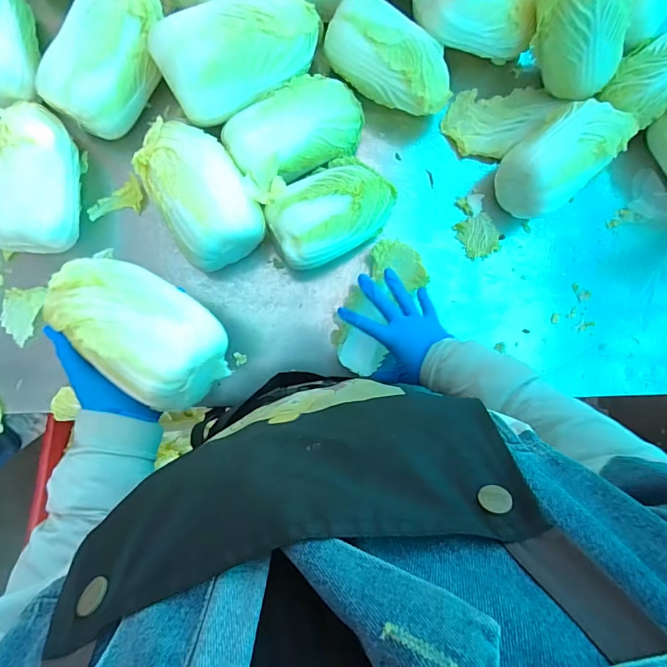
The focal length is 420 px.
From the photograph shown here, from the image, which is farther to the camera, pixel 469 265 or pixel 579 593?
pixel 469 265

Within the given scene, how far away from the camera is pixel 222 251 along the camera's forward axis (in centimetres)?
46.8

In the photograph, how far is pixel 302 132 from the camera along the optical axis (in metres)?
0.488

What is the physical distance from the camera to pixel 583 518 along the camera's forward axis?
19.4 centimetres

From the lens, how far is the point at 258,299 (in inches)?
21.41

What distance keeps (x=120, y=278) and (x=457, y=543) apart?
1.065 ft

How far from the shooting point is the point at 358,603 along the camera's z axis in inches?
5.91

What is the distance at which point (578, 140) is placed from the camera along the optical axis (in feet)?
1.574

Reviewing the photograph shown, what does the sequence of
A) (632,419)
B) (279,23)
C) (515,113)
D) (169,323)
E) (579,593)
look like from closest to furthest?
(579,593) < (169,323) < (279,23) < (515,113) < (632,419)

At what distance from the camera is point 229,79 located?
466 mm

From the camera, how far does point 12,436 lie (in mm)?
1064

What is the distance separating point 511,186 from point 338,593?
20.22 inches

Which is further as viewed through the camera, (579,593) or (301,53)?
(301,53)

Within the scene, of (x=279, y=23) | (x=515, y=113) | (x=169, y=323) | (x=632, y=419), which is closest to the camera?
(x=169, y=323)

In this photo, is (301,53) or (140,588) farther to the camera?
(301,53)

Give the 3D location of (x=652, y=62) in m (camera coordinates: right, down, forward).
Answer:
(0.386, -0.328, 0.509)

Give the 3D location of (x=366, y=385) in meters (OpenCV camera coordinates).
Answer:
(0.026, 0.042, 0.340)

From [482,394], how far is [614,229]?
36.4 centimetres

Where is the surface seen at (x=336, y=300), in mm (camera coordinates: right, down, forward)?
(4, -43, 555)

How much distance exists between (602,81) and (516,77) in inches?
4.14

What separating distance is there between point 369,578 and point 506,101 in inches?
24.40

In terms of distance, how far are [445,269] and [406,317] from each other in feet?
0.389

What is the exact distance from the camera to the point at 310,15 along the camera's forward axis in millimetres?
482
